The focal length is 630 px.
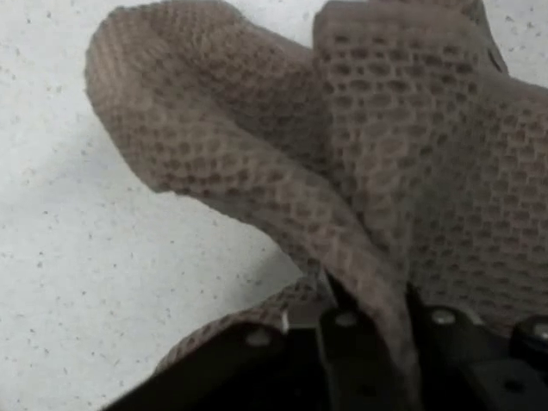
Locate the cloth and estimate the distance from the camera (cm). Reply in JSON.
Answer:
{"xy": [507, 197], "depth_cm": 18.6}

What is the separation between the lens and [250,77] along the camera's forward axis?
0.177 m

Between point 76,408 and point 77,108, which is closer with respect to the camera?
point 77,108

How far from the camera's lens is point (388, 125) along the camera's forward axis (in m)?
0.155

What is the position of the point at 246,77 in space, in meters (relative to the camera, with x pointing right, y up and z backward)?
(-0.008, 0.036, -0.177)

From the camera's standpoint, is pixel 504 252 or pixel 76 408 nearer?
pixel 504 252

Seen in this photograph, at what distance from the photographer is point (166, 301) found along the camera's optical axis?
318 millimetres

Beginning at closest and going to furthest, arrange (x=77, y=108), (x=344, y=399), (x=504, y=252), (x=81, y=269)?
(x=344, y=399)
(x=504, y=252)
(x=77, y=108)
(x=81, y=269)

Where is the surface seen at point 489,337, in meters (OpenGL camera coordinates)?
(0.043, -0.026, -0.127)

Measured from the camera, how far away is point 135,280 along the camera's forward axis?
1.036ft

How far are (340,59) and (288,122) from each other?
0.029m

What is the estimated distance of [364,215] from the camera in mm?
151

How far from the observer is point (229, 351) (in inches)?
4.52

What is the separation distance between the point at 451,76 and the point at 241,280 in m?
0.172

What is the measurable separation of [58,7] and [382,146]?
175mm

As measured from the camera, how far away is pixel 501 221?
187 millimetres

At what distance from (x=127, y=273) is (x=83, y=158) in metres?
0.062

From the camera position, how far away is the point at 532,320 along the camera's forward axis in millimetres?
127
